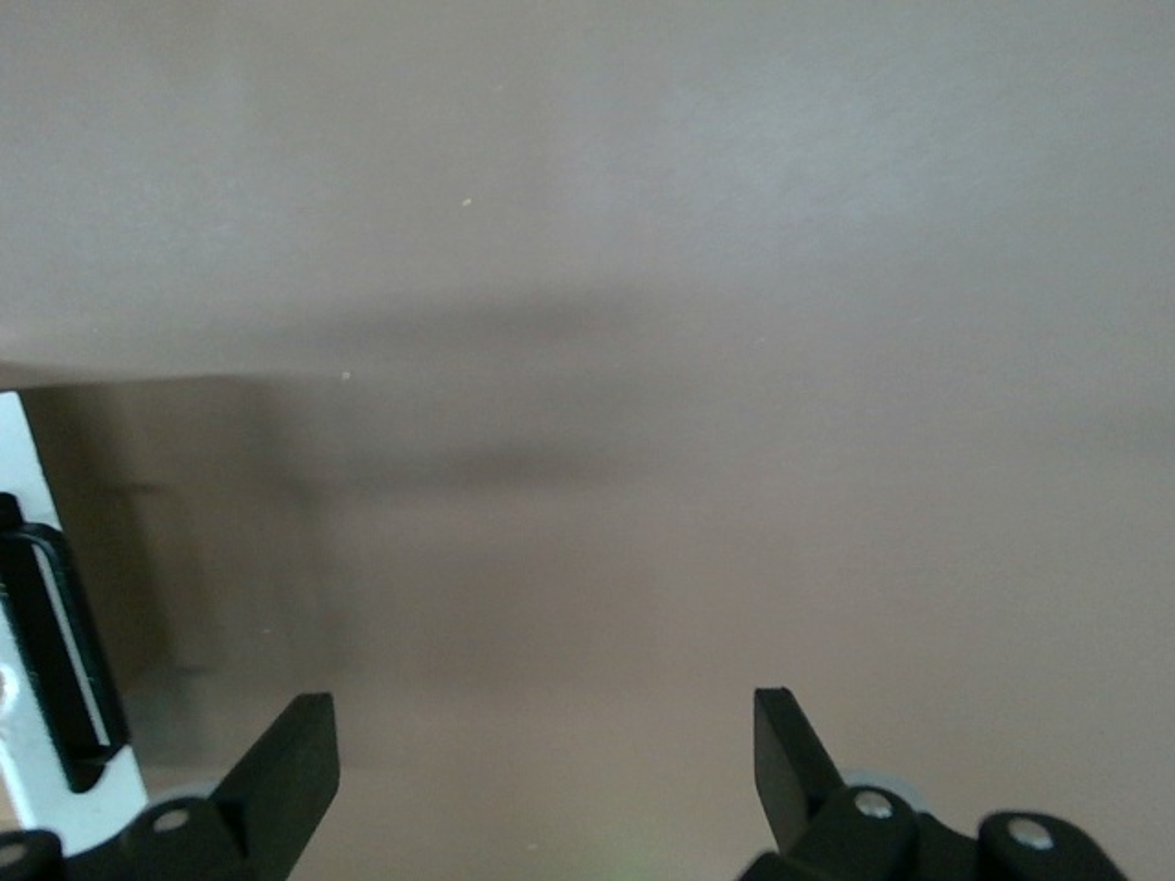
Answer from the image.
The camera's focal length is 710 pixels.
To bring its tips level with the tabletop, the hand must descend 0.357 m.
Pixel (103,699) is 0.146 m above the tabletop.
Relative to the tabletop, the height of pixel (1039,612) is 0.000 m.
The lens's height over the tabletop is 0.495 m.
